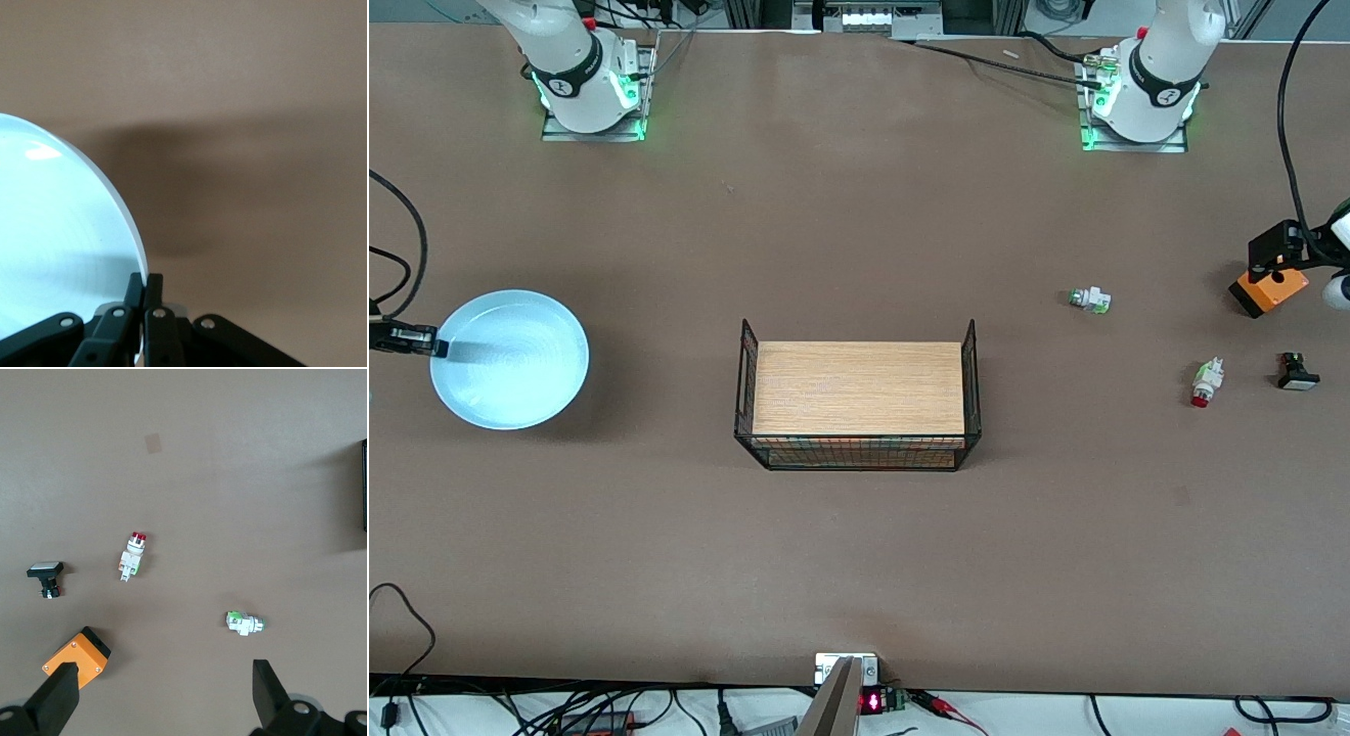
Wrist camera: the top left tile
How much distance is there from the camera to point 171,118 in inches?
15.33

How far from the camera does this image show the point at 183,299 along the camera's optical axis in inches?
18.57

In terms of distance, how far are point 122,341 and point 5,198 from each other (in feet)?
0.422

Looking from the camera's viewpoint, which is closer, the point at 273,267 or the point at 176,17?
the point at 176,17

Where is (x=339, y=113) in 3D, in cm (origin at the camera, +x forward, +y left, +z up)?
(37.4, -19.2, 8.7)

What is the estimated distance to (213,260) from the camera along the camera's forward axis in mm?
448

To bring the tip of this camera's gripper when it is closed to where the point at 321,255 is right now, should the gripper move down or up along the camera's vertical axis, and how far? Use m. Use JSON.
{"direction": "down", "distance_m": 0.042}

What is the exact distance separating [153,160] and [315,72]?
230 mm

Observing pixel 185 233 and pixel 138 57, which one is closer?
pixel 138 57

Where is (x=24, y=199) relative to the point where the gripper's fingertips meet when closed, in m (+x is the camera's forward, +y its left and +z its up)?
(0.013, 0.078, 0.051)

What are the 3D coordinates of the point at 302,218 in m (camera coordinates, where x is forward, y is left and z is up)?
(0.418, -0.164, -0.048)

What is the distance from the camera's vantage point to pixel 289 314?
465mm

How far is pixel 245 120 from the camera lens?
384 mm

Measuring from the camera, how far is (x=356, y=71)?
35.9 centimetres

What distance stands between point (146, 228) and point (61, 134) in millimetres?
181

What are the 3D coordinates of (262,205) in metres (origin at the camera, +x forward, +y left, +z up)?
(0.416, -0.109, -0.030)

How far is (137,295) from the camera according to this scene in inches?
5.21

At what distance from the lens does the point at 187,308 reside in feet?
1.560

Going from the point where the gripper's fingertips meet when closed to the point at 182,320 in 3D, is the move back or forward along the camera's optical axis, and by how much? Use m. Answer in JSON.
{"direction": "back", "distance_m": 0.042}

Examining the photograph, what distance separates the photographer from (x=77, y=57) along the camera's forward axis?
37.4 cm

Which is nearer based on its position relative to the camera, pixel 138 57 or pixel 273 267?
pixel 138 57

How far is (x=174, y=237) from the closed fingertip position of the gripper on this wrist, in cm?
27.9

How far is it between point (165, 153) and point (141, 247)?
0.864 feet

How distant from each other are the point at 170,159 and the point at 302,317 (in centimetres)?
32.0

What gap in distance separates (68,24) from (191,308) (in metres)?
0.446

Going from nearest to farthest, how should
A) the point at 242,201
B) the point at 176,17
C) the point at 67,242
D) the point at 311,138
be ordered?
the point at 67,242 < the point at 176,17 < the point at 311,138 < the point at 242,201

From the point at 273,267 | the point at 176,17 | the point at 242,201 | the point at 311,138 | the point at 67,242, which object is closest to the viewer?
the point at 67,242
